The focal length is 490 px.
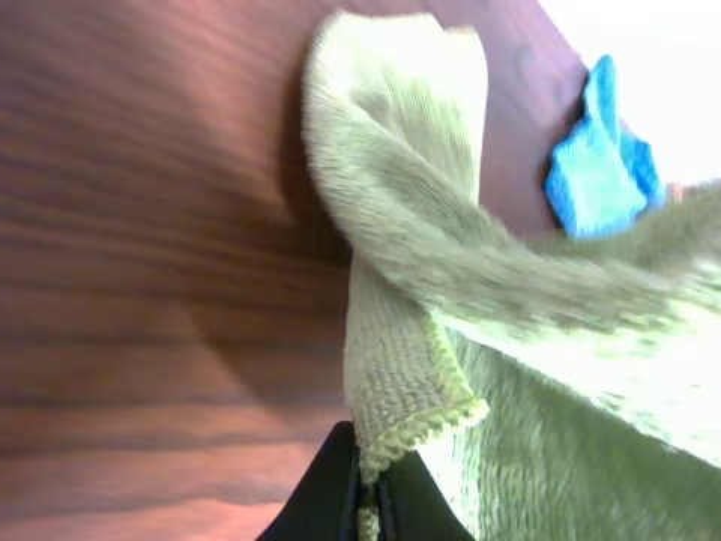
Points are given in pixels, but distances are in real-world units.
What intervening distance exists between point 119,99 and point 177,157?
0.066 ft

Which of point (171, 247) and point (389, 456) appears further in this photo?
point (171, 247)

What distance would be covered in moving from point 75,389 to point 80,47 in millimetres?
84

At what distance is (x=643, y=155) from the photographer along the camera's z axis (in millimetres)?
540

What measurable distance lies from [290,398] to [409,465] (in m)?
0.094

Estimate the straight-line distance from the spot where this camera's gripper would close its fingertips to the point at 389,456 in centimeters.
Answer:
2.2

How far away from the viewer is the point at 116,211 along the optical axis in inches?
4.88

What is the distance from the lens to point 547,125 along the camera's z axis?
1.305 feet

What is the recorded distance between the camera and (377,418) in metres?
0.081

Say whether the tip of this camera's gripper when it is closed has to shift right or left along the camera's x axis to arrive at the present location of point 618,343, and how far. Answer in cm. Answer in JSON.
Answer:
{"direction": "right", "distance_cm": 5.7}

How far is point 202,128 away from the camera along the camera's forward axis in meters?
0.146

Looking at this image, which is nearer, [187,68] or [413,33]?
[187,68]

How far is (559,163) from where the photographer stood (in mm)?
381

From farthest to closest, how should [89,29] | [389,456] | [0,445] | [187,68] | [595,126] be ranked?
[595,126], [187,68], [89,29], [0,445], [389,456]

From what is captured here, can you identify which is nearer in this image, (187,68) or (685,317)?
(685,317)

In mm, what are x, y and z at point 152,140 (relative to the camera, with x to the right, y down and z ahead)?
(-57, -36, 134)

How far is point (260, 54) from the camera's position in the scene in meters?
0.168

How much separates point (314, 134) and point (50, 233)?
0.286 feet

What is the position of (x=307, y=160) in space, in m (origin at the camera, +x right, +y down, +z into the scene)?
(-0.019, -0.040, 0.179)

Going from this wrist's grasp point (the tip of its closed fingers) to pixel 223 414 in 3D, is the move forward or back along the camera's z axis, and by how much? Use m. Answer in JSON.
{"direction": "forward", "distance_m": 0.046}

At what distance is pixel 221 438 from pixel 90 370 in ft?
0.138

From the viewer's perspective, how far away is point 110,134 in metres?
0.125

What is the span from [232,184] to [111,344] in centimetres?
6.0

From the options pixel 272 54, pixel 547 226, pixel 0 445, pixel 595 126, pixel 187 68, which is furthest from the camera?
pixel 595 126

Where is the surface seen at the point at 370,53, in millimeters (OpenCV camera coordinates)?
(4, -89, 200)

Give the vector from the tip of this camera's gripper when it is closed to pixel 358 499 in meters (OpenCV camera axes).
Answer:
(0.000, 0.000, -0.023)

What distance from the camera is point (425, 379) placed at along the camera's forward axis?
87mm
